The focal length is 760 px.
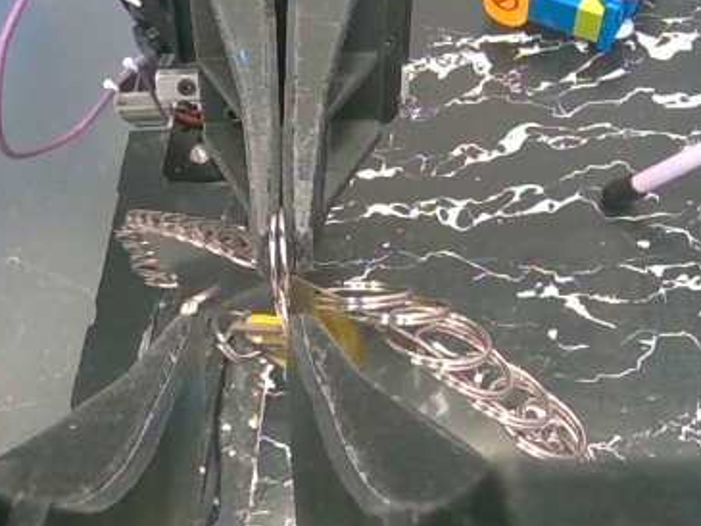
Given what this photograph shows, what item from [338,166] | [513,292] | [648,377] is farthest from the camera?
[513,292]

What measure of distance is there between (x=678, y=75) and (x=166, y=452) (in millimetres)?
593

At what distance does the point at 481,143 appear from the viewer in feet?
1.972

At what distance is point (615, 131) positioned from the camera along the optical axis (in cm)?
58.4

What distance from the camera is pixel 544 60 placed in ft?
2.043

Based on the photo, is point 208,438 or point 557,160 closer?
point 208,438

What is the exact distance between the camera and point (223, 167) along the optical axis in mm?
213

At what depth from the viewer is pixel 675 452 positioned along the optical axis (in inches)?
19.12

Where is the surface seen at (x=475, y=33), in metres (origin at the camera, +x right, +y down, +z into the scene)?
(0.104, -0.194, 0.647)

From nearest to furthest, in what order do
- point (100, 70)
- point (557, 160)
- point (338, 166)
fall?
point (338, 166) < point (557, 160) < point (100, 70)

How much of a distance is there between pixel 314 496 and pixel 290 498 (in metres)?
0.428

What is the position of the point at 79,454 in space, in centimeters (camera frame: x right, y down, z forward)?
(-2.9, 2.0, 7.8)

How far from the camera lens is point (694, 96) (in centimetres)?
58.6

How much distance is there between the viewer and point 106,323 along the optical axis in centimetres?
58.8

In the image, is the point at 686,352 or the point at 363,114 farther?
the point at 686,352

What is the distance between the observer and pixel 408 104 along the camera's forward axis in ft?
2.061

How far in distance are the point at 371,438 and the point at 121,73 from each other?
677mm

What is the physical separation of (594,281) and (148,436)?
49.1 cm

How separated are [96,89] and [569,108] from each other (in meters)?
0.428

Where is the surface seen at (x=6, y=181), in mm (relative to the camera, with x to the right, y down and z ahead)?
(-324, -77, 673)

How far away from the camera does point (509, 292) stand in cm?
54.5

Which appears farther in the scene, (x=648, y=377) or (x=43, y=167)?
(x=43, y=167)

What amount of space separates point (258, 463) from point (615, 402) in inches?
9.30
